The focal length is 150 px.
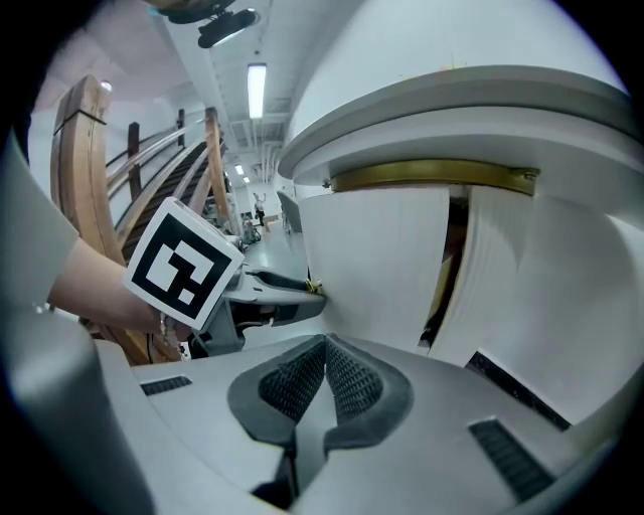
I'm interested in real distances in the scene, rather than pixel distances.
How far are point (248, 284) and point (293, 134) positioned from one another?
128.90 inches

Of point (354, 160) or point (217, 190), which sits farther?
point (217, 190)

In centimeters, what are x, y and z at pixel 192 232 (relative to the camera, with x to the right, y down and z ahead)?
(-8.5, -1.5, 8.0)

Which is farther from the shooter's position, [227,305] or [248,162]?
[248,162]

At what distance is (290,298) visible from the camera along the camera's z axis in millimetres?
150

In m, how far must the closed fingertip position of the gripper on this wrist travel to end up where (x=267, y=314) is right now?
0.061

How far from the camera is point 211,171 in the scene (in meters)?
1.789

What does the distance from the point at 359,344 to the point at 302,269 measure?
1722 mm

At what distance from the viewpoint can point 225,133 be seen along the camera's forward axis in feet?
8.056

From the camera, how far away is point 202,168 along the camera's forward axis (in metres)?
1.644

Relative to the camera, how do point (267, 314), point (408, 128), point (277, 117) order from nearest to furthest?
point (408, 128), point (267, 314), point (277, 117)

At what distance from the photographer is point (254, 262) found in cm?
223.7

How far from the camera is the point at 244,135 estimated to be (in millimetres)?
2880

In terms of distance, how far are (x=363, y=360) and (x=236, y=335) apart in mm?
106

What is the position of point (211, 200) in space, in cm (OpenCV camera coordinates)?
(-188.9, -93.9, 213.8)

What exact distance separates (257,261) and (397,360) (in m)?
2.438

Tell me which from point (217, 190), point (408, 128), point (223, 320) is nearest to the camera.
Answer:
point (408, 128)

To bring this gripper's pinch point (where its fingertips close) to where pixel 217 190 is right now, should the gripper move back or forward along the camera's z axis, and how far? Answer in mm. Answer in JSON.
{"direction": "forward", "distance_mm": 1815}

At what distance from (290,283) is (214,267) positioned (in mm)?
123

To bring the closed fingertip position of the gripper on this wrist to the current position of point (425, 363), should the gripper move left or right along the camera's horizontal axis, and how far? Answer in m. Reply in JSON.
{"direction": "right", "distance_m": 0.054}

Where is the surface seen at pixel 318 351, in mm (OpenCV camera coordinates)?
(-4, 61, 88)

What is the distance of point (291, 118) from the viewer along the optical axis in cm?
226.4

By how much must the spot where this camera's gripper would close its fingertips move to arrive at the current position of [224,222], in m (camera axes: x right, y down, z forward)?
(-1.230, -0.474, 1.573)

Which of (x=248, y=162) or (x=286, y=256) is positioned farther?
(x=248, y=162)

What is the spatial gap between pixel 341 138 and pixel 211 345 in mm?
214

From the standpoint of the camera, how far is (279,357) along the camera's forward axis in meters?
0.065

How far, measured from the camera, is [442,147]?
0.086 m
